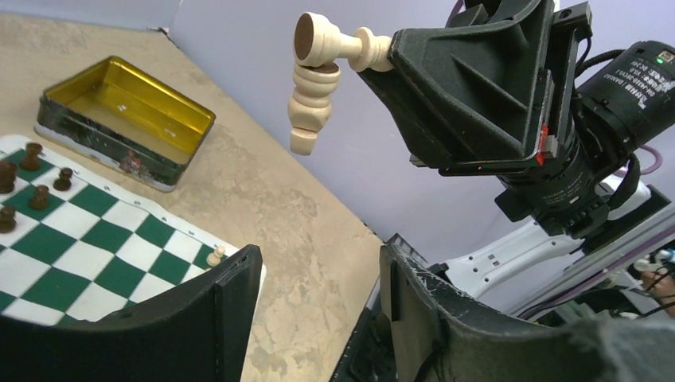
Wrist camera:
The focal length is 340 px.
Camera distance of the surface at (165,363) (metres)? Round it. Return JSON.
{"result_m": 0.07}
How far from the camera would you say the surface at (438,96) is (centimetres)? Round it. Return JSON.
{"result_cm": 13}
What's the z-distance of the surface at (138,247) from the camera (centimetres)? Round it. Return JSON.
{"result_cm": 38}
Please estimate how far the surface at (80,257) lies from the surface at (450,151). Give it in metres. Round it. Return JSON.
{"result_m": 0.37}
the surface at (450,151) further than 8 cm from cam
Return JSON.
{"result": true}
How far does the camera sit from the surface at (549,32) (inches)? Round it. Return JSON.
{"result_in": 7}
